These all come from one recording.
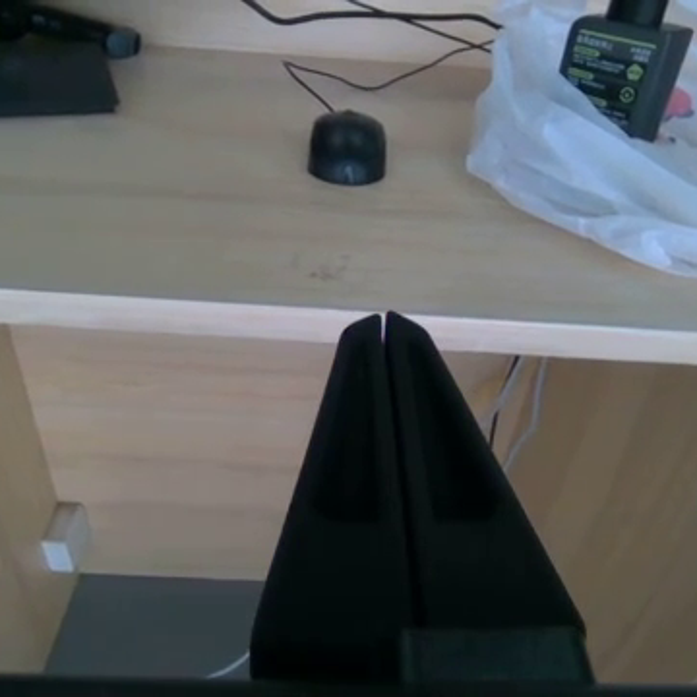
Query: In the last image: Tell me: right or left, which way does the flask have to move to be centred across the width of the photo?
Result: Left.
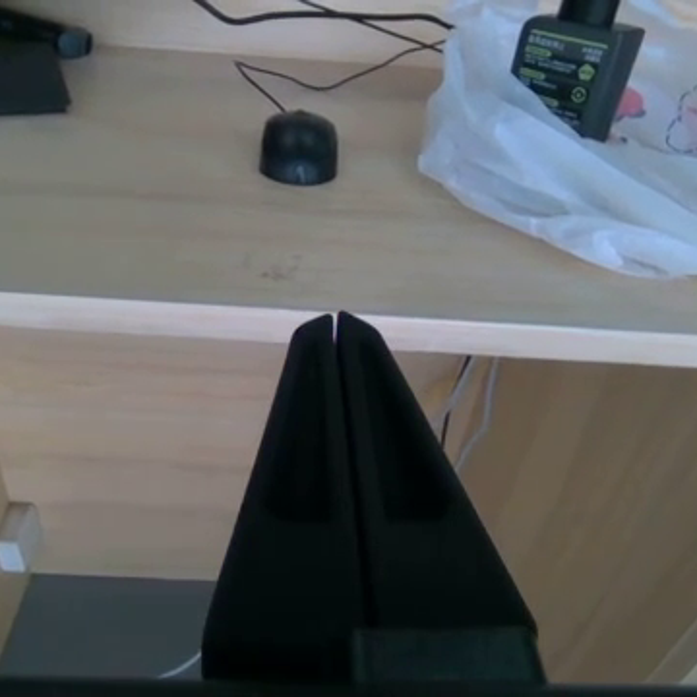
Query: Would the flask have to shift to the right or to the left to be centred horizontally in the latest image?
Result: Left.
